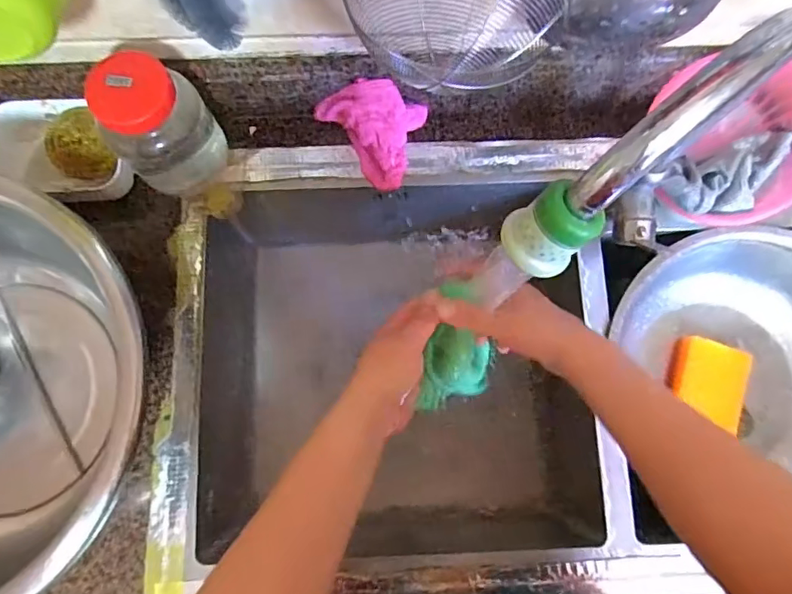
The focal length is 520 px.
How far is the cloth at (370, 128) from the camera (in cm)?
57.8
